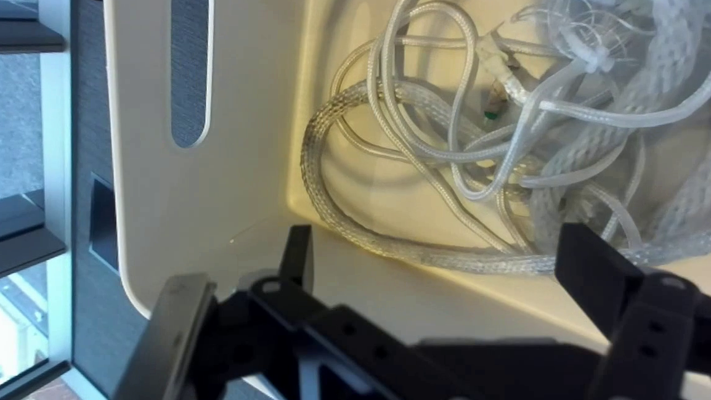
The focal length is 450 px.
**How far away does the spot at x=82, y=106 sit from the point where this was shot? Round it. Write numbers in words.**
One hundred eighty-one centimetres

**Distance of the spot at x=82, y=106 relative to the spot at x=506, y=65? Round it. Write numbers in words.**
One hundred ninety-six centimetres

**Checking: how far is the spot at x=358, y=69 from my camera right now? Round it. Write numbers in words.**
Thirty-three centimetres

